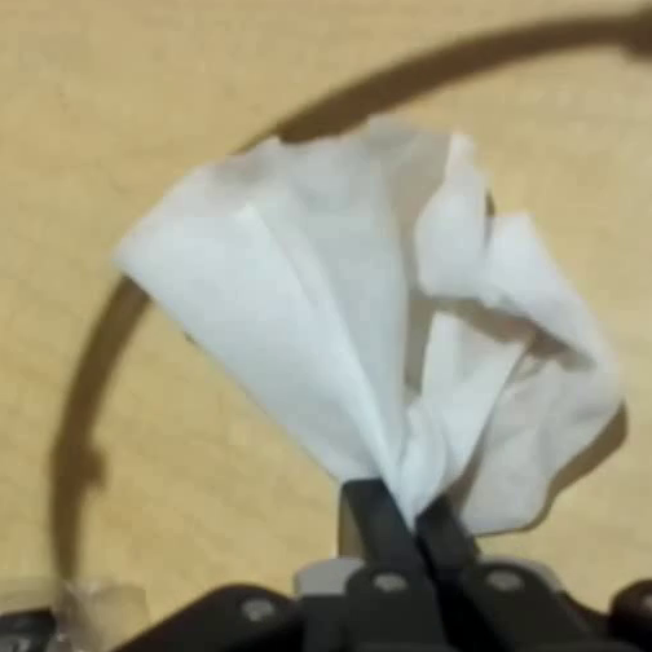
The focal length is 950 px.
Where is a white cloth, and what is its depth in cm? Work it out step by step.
Location: (355, 287)
Endpoints: (243, 153), (564, 469)
Span in pixels = sqrt((564 - 243)^2 + (469 - 153)^2) = 450 px
True span: about 7.7 cm
Depth = focal length * true span / span in pixels = 950 * 7.7 / 450 = 16.3 cm
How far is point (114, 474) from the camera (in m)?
0.22
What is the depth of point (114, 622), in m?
0.21
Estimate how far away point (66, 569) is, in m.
0.22
